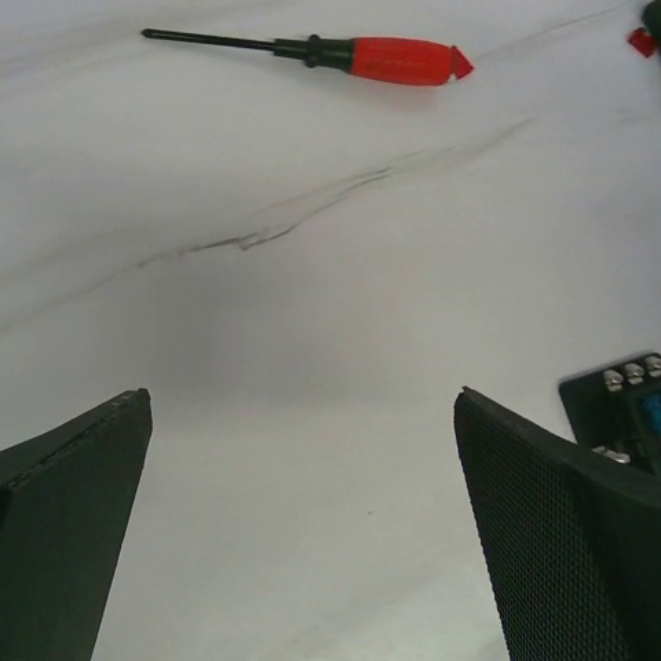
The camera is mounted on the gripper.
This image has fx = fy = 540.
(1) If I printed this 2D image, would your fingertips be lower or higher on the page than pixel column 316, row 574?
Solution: higher
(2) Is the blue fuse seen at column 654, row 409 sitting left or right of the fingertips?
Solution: right
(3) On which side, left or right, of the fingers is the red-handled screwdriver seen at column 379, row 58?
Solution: right
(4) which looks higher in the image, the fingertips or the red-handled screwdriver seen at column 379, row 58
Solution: the red-handled screwdriver seen at column 379, row 58
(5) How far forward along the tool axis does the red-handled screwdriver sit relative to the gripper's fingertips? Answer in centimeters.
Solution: 21.3
